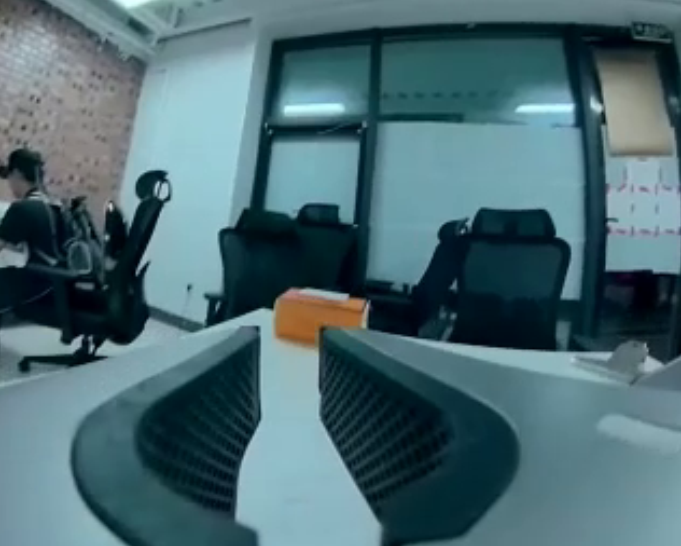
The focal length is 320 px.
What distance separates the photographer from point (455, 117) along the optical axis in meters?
2.140

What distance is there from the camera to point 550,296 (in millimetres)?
1306

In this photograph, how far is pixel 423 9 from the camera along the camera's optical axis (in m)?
1.840

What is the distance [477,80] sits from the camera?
2064 mm

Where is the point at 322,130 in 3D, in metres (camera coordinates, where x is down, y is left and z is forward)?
(-1.099, 0.123, 2.349)

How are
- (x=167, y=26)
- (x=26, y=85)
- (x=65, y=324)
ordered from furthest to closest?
1. (x=167, y=26)
2. (x=26, y=85)
3. (x=65, y=324)

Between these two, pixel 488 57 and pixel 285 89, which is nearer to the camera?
pixel 488 57

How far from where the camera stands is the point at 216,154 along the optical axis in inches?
87.72

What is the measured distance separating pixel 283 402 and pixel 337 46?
2737 millimetres

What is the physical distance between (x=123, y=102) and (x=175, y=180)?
0.995 metres

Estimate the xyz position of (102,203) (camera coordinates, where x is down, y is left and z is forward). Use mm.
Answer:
(-502, 2099, 2358)

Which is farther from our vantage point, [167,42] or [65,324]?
[167,42]

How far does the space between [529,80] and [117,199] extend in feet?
11.879

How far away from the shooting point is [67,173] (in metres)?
1.943

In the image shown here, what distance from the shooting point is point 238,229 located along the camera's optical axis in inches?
67.33

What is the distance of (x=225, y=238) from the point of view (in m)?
1.675

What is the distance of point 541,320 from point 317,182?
174.1 cm

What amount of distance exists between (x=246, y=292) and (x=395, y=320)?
78.4cm

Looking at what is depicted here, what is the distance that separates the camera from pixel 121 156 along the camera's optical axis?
2418 mm

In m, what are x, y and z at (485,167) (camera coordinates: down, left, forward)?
(-0.687, -1.042, 2.143)

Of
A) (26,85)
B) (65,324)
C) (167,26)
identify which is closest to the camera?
(65,324)

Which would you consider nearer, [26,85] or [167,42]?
[26,85]

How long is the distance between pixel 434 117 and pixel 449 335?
157.8cm
